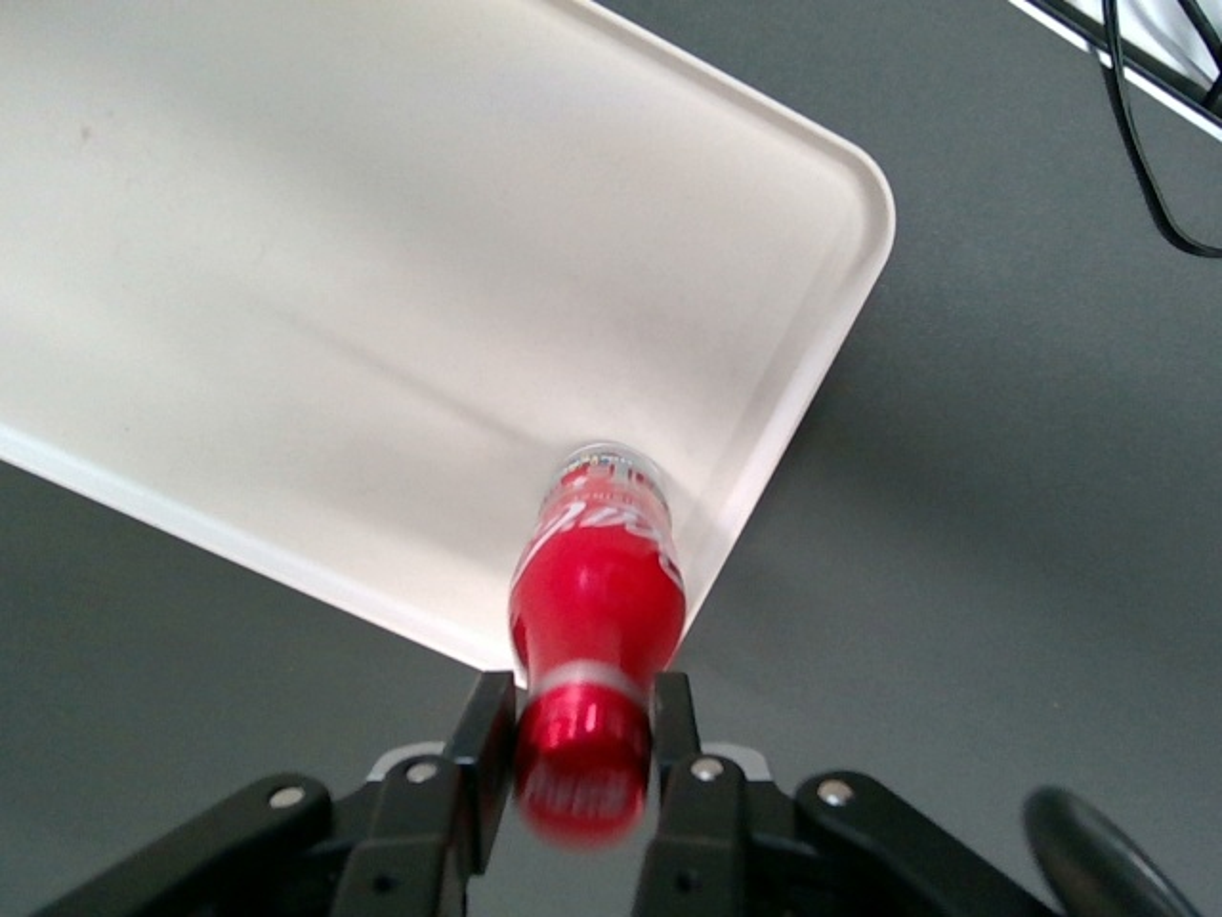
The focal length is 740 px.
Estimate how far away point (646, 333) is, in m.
0.300
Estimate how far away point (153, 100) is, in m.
0.277
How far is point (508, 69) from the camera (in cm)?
27.9
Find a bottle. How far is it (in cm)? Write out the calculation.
Location: (596, 585)
Endpoints: (509, 629), (668, 663)
Size in pixels = sqrt((668 - 509)**2 + (663 - 629)**2) = 163 px
True size ~ 3.9 cm
Distance from the camera = focal length * true size / size in pixels = 740 * 3.9 / 163 = 17.7 cm
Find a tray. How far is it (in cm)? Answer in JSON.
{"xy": [382, 249], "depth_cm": 29.1}
